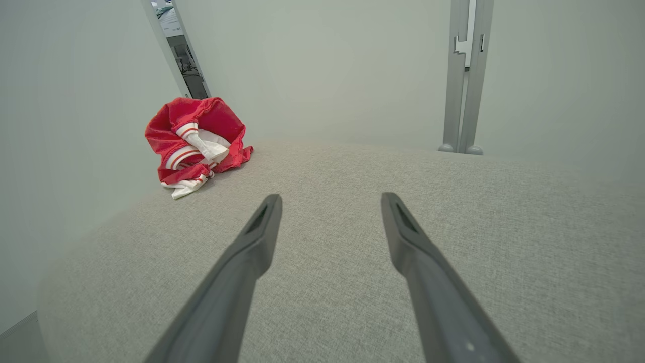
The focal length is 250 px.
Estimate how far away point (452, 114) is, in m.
0.635
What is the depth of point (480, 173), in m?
0.319
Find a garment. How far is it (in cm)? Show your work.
Position in the image: (195, 129)
Edge pixels: (173, 100), (213, 174)
Size in pixels = √((213 − 173)² + (174 − 100)²) = 84 px
Real size ≈ 14.0 cm
Depth = focal length × real size ÷ size in pixels = 250 × 14.0 ÷ 84 = 41.7 cm
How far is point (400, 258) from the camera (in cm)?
8.5
